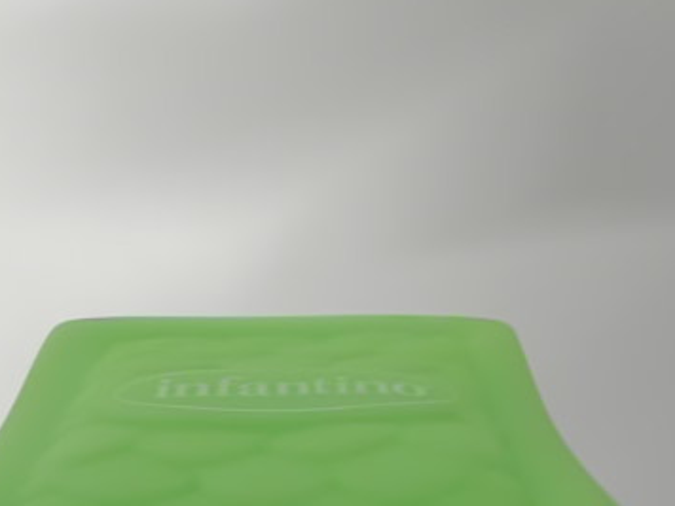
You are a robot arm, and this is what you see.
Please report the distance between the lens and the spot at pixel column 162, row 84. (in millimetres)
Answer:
It's roughly 227 millimetres from the lens.
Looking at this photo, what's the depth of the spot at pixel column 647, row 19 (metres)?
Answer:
It's about 0.227 metres away.
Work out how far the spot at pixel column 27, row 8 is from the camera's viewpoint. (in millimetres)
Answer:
Its depth is about 222 millimetres.
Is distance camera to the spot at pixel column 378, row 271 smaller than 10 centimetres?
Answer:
No.
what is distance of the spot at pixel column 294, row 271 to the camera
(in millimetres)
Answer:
It's roughly 239 millimetres from the lens.
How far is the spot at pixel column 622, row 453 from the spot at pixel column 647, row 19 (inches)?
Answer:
I get 4.3 inches.
